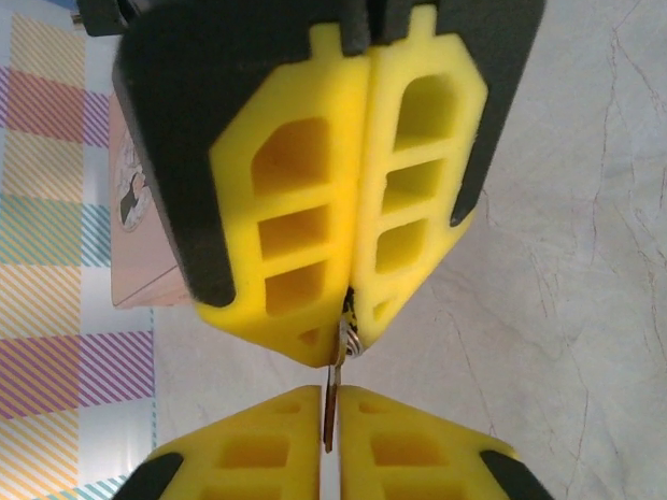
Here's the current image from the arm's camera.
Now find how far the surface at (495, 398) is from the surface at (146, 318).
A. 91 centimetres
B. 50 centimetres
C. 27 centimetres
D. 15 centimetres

B

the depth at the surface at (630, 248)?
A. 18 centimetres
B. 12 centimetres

A

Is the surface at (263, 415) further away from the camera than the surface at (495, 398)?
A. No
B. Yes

A

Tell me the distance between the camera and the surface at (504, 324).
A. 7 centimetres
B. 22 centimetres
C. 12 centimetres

B

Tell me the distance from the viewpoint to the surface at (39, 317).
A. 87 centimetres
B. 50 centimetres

B

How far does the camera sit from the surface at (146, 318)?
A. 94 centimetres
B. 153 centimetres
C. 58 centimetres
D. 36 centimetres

C

